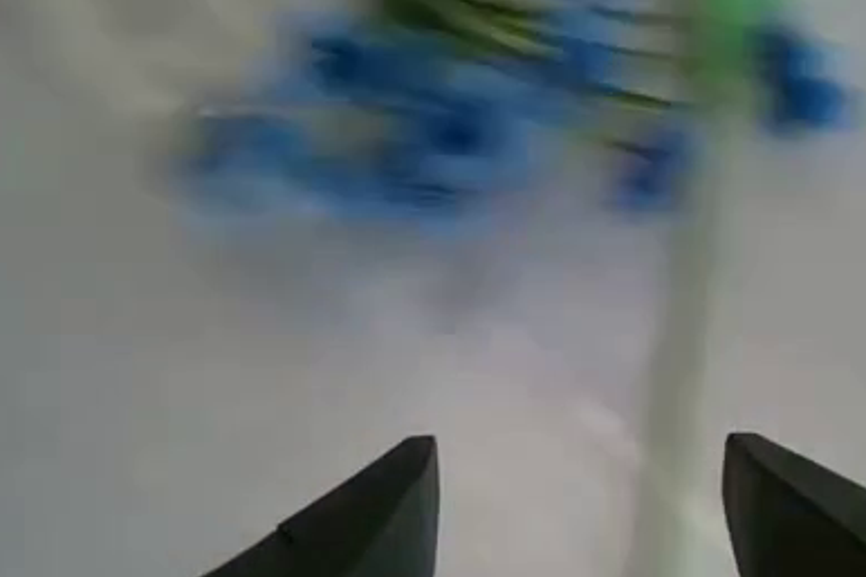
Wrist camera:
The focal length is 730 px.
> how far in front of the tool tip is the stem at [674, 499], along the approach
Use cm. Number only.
5.9
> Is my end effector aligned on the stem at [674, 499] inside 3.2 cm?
no
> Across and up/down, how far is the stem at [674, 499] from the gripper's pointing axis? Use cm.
right by 2.6, down by 4.4
